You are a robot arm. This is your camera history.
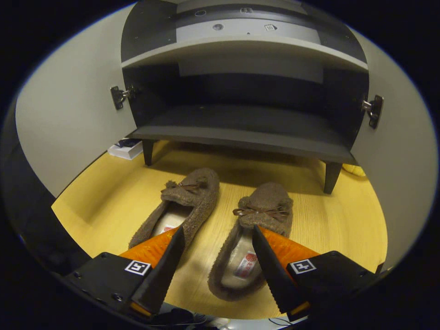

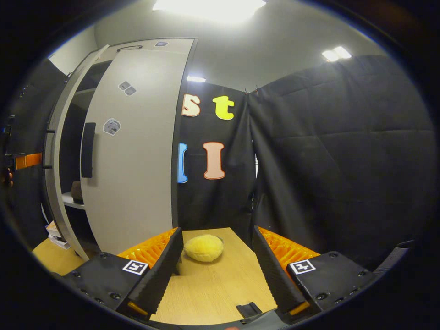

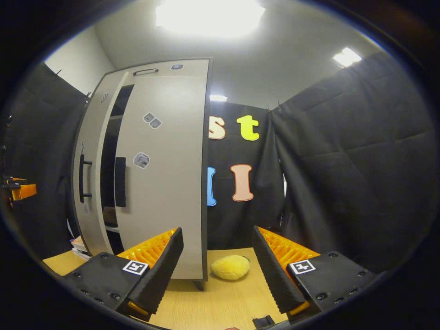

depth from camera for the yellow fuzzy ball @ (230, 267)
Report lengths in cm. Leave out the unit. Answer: 55.0
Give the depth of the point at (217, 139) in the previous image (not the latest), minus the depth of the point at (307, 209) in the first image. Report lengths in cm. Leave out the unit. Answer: 88.5
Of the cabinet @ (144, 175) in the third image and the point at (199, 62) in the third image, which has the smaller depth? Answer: cabinet @ (144, 175) in the third image
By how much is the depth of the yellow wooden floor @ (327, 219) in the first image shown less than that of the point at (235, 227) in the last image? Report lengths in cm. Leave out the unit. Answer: 79.3
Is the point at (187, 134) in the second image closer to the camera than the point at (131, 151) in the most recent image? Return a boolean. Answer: False
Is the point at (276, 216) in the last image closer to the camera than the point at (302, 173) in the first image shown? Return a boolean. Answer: False
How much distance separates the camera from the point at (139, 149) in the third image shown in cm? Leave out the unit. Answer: 38.3
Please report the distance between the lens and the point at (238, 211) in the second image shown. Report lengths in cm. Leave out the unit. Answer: 112.9
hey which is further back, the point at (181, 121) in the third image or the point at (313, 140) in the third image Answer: point at (313, 140) in the third image
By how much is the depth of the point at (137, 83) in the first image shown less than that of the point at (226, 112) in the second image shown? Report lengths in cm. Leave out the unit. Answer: 92.1
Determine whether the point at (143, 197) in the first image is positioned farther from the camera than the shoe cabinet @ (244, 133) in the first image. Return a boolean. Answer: True
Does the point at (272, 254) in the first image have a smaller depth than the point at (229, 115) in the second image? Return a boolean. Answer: True
